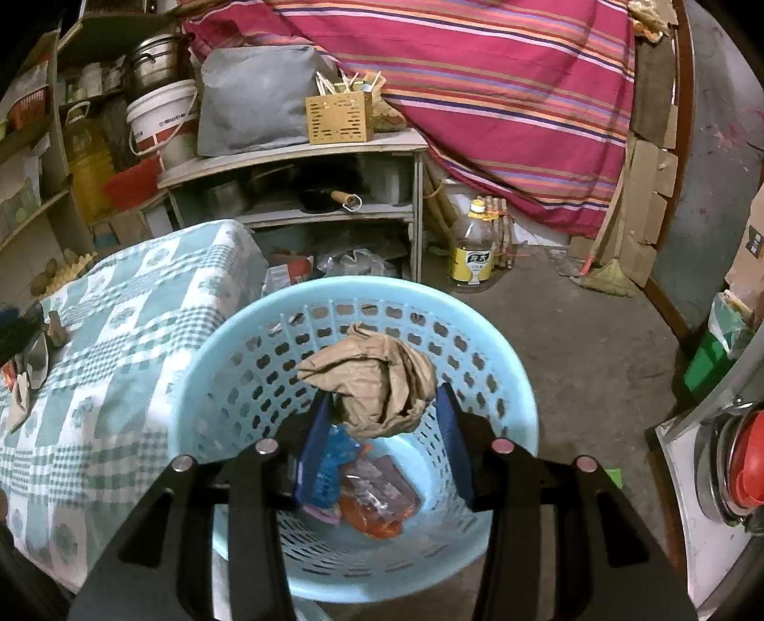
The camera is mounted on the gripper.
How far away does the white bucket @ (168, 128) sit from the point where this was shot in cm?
65.2 centimeters

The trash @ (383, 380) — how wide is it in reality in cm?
4.4 centimeters

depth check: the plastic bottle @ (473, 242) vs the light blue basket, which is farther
The plastic bottle

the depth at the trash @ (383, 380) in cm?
10.3 centimeters

